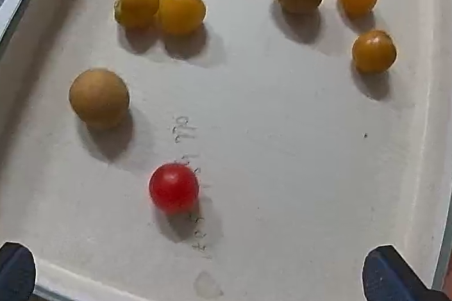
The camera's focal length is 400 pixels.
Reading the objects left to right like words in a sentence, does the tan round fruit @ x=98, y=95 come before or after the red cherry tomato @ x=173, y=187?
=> before
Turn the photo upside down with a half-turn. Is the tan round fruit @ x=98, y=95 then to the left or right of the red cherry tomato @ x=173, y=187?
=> right
